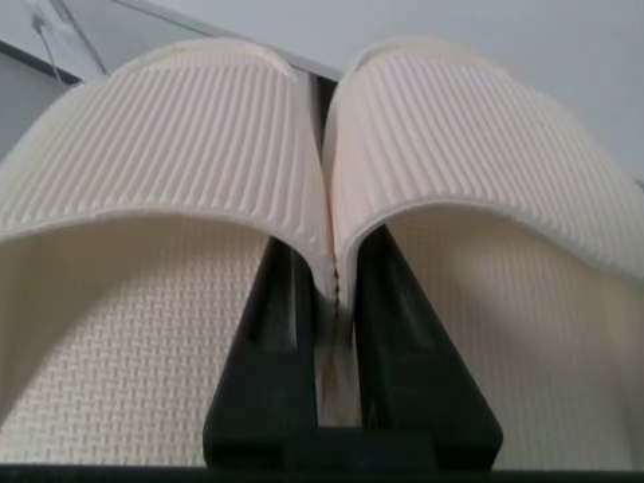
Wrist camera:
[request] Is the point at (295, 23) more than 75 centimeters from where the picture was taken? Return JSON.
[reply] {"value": false}
